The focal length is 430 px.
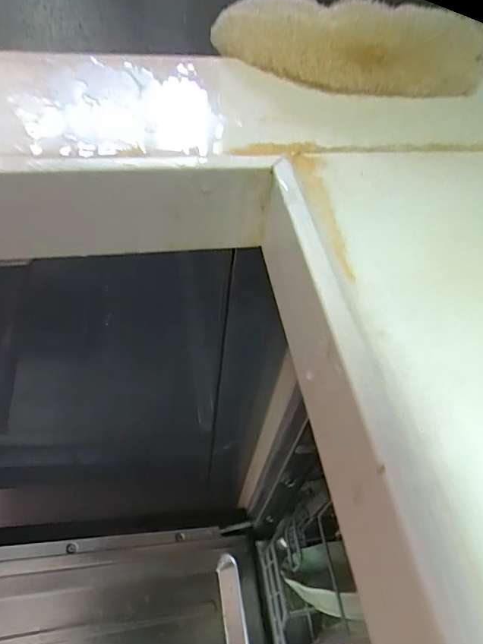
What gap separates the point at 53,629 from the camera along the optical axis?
0.510 m

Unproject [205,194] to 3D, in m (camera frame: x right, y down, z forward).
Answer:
(-0.017, -0.061, 0.208)

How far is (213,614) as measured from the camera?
1.886 ft

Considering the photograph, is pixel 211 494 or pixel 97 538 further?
pixel 211 494

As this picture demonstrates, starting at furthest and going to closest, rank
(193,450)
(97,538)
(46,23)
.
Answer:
(193,450) → (97,538) → (46,23)

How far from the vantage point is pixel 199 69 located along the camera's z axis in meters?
0.291

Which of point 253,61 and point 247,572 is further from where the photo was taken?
point 247,572

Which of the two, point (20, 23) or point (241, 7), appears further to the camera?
point (20, 23)

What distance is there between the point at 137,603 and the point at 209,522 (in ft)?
0.469

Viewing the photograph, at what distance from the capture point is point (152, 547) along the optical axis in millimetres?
587

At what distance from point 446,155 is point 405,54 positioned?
62 mm

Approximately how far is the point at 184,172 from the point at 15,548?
55.7 cm

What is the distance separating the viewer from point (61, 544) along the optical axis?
56.5 cm

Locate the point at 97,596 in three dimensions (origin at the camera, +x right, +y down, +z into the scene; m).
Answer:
(-0.181, 0.346, 0.539)

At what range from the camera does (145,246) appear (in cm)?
22.5

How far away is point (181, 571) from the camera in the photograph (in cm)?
58.7

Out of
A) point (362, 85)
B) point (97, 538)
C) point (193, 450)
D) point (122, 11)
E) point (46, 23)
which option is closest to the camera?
point (362, 85)

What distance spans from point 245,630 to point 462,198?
0.603m

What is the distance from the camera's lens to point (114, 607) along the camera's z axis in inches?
21.22

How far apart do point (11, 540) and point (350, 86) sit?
620mm

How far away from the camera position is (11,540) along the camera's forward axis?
0.547m

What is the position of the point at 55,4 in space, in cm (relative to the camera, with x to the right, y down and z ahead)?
(-21.0, -35.9, 49.8)

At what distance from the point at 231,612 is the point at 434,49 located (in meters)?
0.658
